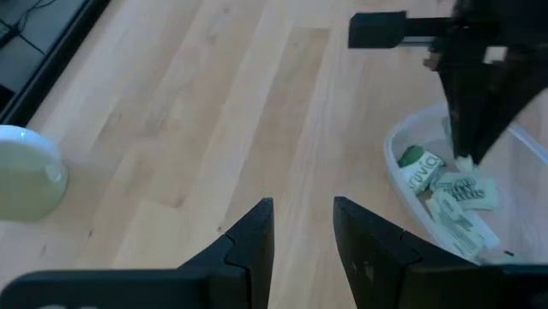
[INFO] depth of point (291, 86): 31 cm
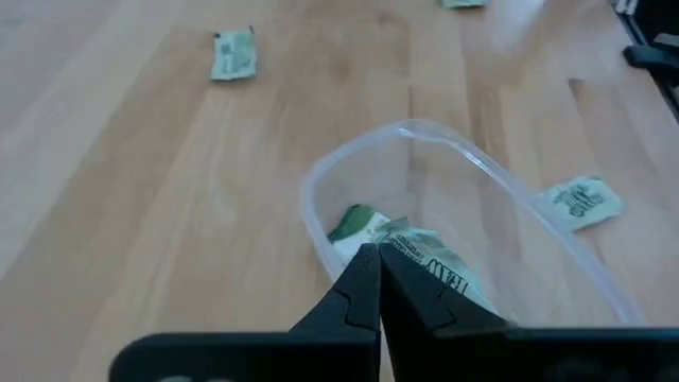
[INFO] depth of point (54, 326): 15 cm
